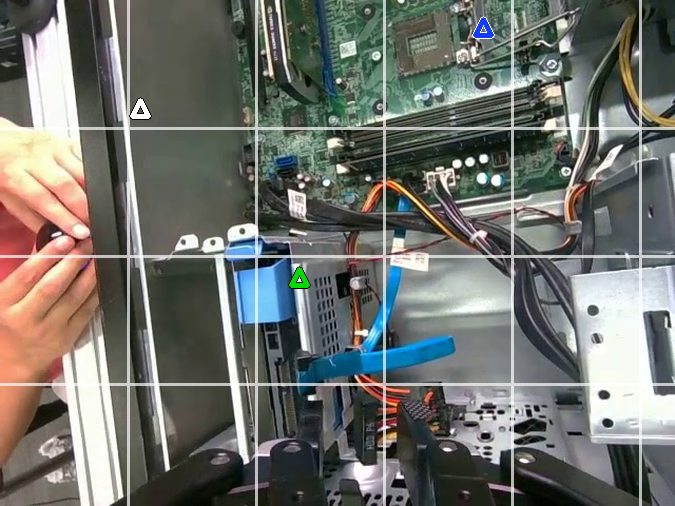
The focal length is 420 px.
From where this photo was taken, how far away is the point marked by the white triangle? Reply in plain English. It's about 230 mm away.
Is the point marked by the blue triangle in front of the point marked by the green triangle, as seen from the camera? no
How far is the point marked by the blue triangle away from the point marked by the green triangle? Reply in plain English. The distance is about 225 mm.
